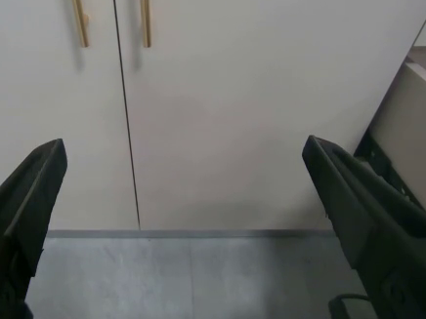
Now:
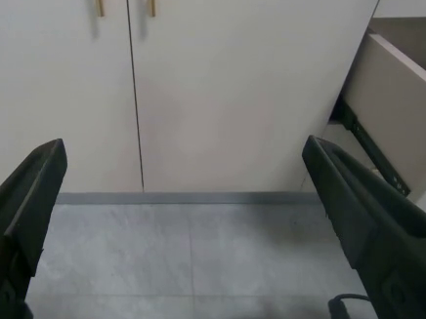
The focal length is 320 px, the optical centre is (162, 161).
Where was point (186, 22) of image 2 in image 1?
[188, 51]
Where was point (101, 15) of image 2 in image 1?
[85, 45]
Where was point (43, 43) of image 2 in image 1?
[18, 75]
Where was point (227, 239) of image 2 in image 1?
[232, 279]
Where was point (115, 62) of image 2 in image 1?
[104, 96]
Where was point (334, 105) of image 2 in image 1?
[362, 138]
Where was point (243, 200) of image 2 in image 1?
[252, 234]
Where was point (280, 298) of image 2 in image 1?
out of view
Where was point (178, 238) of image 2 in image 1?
[178, 278]
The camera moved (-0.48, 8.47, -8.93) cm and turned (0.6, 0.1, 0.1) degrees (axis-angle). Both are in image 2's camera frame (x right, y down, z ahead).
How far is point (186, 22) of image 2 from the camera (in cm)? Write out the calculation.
In image 1: (188, 51)
Lens distortion: small
Without the rotation = (188, 51) rotated by (-0.6, -0.1, -0.1) degrees = (187, 55)
Parallax in y = 55 − 22 = 33 px
Pixels from centre = 55 − 161 = -106 px
Depth = (focal length × move down − pixels from centre × move ahead) / parallax = (320 × 8.47 − (-106) × (-8.93)) / 33 = (2710.4 − 946.58) / 33 = 1763.82 / 33 = 53.4 cm
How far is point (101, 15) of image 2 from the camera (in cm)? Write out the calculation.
In image 1: (85, 45)
Lens distortion: small
Without the rotation = (85, 45) rotated by (-0.6, -0.1, -0.1) degrees = (84, 49)
Parallax in y = 49 − 15 = 34 px
Pixels from centre = 49 − 161 = -112 px
Depth = (focal length × move down − pixels from centre × move ahead) / parallax = (320 × 8.47 − (-112) × (-8.93)) / 34 = (2710.4 − 1000.16) / 34 = 1710.24 / 34 = 50.3 cm
